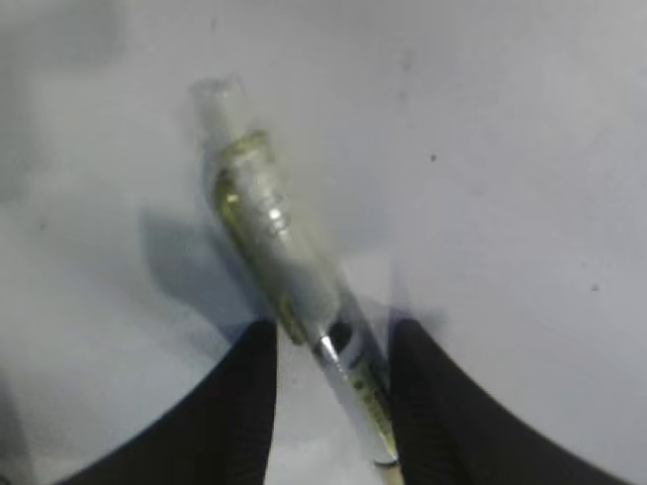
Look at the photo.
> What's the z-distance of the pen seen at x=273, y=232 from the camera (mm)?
Approx. 97 mm
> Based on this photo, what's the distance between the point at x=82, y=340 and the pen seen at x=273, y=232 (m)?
Approx. 0.051 m
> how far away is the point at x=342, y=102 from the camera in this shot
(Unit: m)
Approx. 0.096 m
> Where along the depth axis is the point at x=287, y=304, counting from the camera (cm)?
Approx. 10.2 cm
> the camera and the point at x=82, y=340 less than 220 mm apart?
Yes
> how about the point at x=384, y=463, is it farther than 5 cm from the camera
Yes
